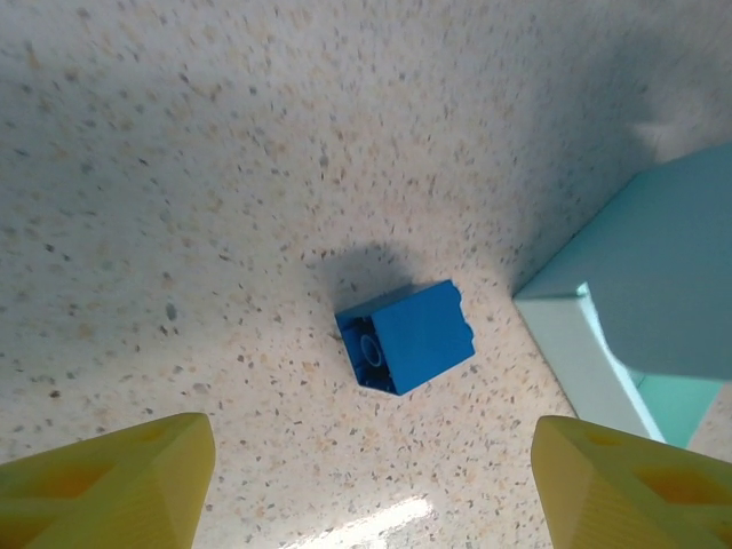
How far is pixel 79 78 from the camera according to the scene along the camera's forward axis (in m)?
0.15

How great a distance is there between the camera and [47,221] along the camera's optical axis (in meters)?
0.14

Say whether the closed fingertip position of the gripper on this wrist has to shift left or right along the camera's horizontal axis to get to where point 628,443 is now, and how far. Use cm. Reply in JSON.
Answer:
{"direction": "right", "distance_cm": 4.4}

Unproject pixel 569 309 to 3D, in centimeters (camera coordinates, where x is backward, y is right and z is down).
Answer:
(-19.8, 9.1, 1.6)

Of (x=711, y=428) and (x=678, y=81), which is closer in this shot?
(x=711, y=428)

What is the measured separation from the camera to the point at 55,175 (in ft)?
0.47

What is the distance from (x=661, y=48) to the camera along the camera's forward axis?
325mm

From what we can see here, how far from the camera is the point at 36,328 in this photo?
136mm

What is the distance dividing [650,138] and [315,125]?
9.83 inches

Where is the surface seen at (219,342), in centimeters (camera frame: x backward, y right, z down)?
(-16.1, -5.3, 2.5)

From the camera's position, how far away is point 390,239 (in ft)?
0.65

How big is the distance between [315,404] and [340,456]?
0.02 metres

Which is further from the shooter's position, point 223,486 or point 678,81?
point 678,81

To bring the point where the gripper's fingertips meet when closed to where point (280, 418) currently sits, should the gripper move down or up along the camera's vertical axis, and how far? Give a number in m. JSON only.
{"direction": "down", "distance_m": 0.020}

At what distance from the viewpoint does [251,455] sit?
161mm

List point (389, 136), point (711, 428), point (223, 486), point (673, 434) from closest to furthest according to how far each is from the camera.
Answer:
1. point (223, 486)
2. point (389, 136)
3. point (673, 434)
4. point (711, 428)

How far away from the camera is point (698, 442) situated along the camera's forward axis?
0.29 metres

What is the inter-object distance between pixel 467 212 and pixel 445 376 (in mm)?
81

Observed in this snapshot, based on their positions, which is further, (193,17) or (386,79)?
(386,79)

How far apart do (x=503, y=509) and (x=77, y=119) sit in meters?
0.24

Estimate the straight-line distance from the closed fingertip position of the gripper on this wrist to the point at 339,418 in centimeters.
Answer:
9.0

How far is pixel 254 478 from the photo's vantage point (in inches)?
6.35

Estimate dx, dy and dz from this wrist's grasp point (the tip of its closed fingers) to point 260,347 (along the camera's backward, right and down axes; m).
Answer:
(-0.074, -0.041, -0.007)

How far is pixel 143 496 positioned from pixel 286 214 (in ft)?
0.41

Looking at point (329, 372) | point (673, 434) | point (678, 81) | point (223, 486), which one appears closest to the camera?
point (223, 486)

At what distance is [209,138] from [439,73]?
0.399 ft

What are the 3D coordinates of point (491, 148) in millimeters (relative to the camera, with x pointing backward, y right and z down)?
(-234, 66, -66)
